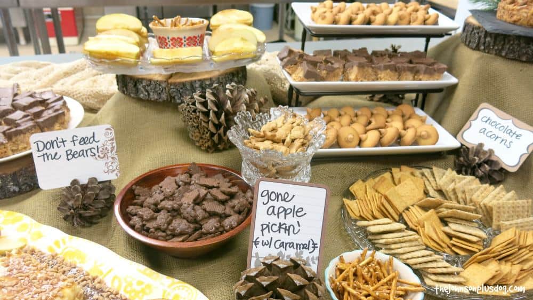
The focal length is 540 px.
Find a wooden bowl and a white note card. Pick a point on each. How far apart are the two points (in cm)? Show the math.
Wooden bowl: pixel (175, 245), depth ≈ 74.0 cm
White note card: pixel (288, 221), depth ≈ 71.7 cm
Difference in the image plane ≈ 15.8 cm
Depth difference = 74.0 - 71.7 = 2.3 cm
Distance = sqrt(difference in the image plane^2 + depth difference^2) = sqrt(15.8^2 + 2.3^2) = 16.0 cm
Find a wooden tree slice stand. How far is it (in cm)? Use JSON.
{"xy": [176, 84], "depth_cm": 104.3}
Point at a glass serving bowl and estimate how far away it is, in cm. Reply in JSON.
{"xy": [273, 157], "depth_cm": 82.4}
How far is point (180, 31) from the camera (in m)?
1.031
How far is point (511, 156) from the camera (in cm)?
100.0
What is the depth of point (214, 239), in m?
0.750
